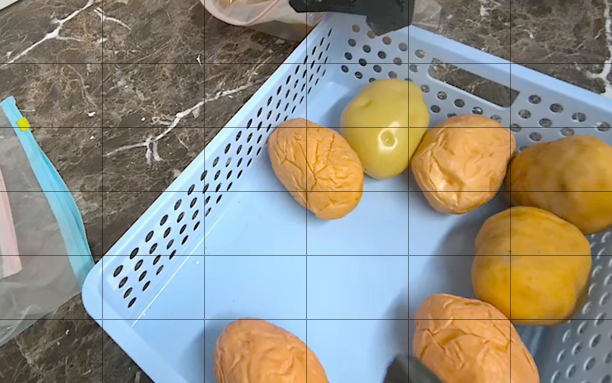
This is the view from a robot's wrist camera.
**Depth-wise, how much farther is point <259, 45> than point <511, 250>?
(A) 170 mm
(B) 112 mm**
A

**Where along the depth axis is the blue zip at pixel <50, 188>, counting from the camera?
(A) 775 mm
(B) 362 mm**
B

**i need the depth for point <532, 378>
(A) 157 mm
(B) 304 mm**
B

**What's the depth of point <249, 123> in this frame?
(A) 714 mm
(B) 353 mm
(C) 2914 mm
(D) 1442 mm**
B

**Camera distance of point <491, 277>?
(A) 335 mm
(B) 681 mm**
A

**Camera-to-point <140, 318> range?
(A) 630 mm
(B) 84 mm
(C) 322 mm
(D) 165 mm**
C

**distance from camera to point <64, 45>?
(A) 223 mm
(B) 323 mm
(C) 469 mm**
C

